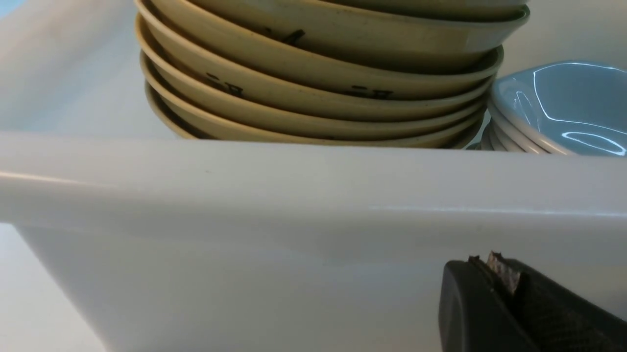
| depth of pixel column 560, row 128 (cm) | 24.5 |
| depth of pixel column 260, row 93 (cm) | 20.0 |
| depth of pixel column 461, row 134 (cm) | 23.9 |
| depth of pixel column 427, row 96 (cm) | 20.4 |
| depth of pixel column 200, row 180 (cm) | 11.6 |
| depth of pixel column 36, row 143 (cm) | 12.1 |
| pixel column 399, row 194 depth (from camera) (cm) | 11.8 |
